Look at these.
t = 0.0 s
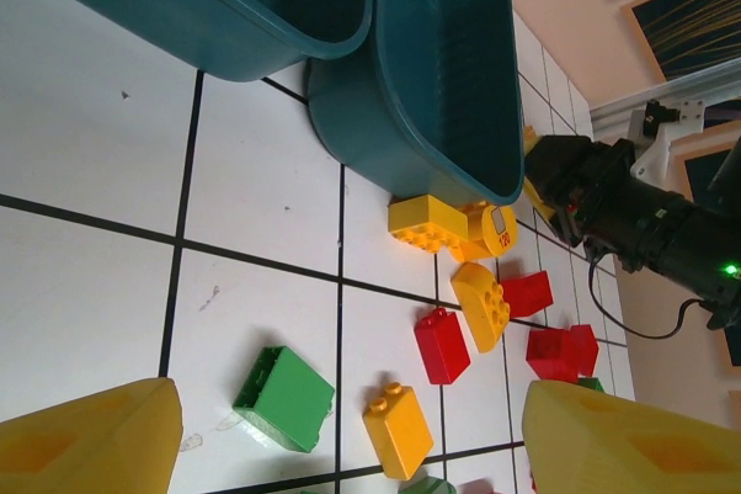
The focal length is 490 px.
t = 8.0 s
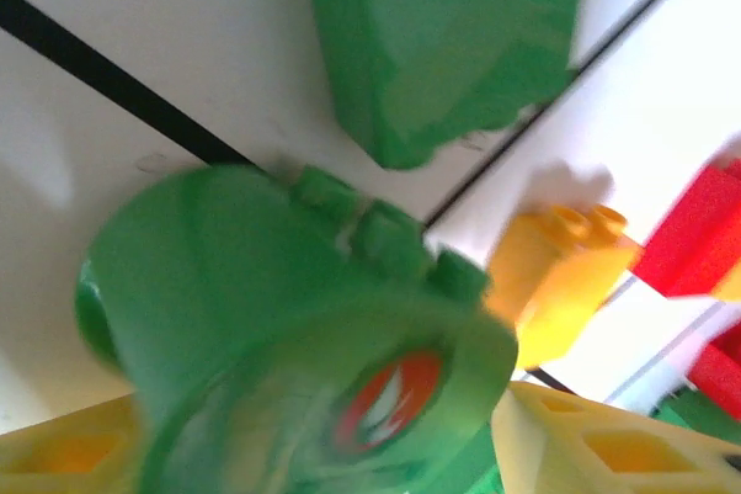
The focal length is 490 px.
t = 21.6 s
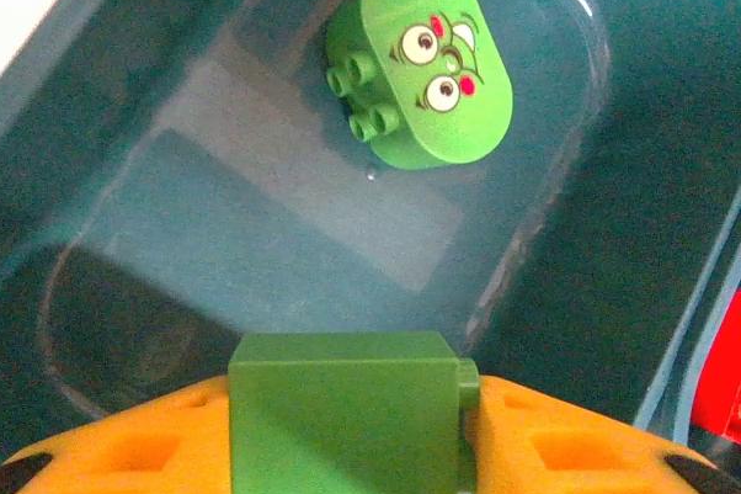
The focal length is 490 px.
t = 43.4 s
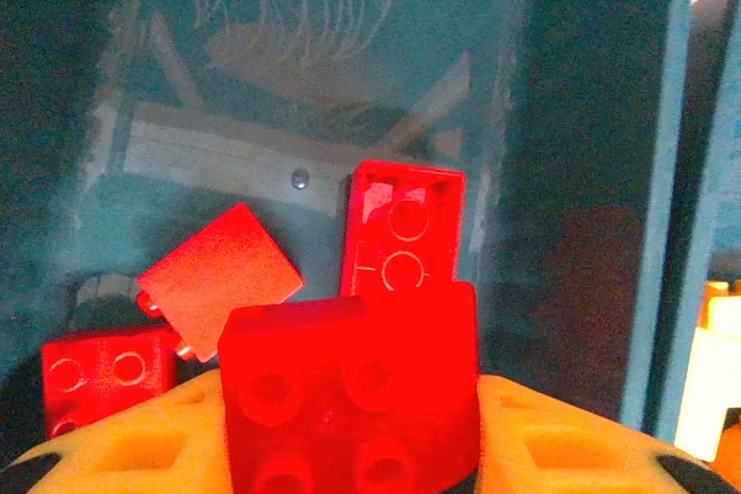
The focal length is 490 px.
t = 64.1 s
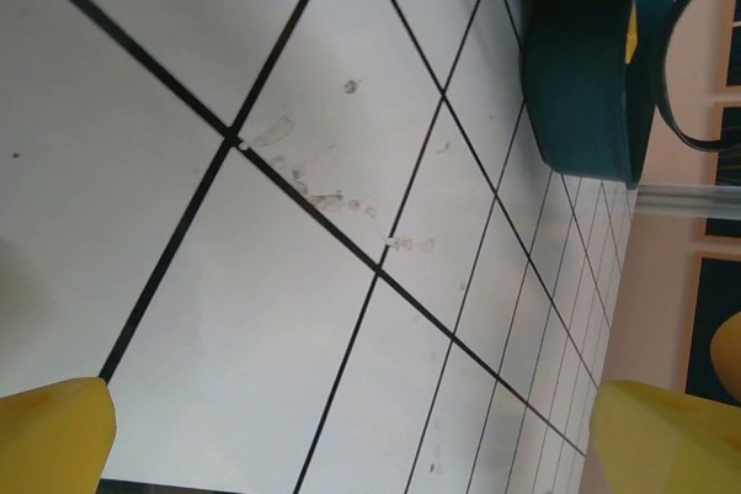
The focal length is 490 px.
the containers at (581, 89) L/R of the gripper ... Right.
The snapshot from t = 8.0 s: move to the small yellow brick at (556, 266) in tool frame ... 0.043 meters to the right; 0.019 meters up; 0.019 meters forward.
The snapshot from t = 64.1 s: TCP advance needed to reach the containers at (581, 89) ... 0.249 meters.
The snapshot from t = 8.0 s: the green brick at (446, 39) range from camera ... 0.057 meters.
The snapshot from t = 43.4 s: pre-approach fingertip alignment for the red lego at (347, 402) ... 0.001 meters to the left; 0.015 meters up.
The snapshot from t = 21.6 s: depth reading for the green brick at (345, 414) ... 0.078 meters.
